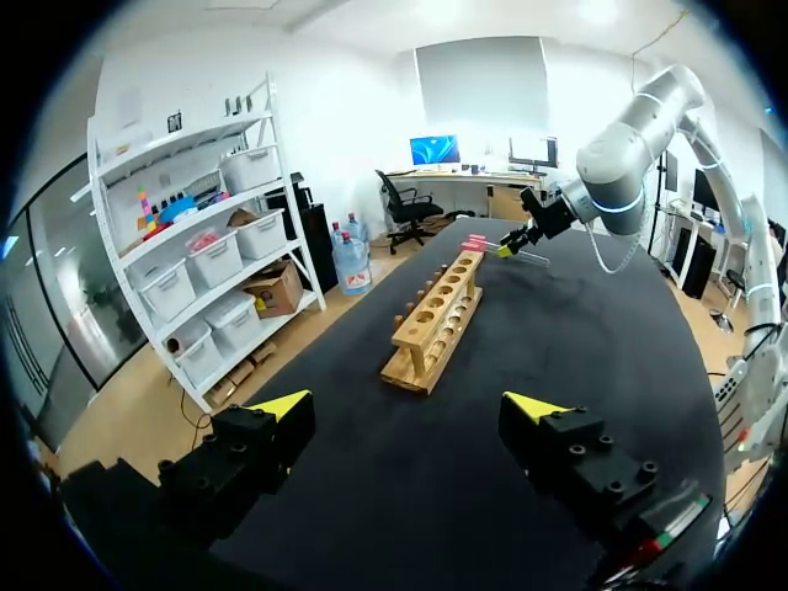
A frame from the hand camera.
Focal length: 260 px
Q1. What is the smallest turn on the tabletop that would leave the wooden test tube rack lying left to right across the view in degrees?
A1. 59

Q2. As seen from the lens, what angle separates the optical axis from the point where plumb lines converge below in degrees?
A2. 59

